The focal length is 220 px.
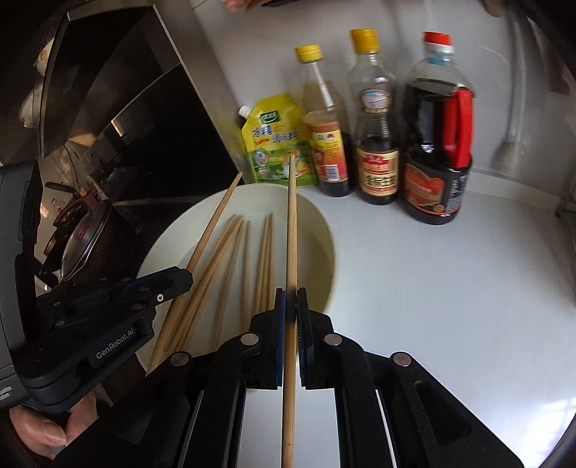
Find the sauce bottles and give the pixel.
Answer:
(378, 137)

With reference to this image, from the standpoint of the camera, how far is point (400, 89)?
19.2 centimetres

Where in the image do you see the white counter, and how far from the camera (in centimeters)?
(450,288), 21.9 centimeters

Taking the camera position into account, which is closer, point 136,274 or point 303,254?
point 303,254

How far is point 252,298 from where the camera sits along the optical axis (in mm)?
267

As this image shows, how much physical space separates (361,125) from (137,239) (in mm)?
453

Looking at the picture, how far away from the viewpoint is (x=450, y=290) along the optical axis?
8.55 inches

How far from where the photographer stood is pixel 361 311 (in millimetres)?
243

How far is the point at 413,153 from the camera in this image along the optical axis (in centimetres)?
22.9

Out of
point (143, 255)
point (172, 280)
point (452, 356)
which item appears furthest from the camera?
point (143, 255)

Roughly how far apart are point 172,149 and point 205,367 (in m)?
0.453

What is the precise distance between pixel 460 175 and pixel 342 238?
0.624 feet

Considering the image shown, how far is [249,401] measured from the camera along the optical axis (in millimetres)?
210

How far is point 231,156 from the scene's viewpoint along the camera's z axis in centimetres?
36.4

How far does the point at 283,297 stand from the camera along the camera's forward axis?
11.6 centimetres

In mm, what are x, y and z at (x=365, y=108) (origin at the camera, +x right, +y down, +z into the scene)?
(91, -162, 215)

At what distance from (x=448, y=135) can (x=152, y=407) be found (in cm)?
32.2

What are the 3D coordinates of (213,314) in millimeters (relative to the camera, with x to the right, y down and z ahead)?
(-99, 91, 267)

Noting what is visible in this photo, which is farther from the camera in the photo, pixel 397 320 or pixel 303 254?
pixel 303 254
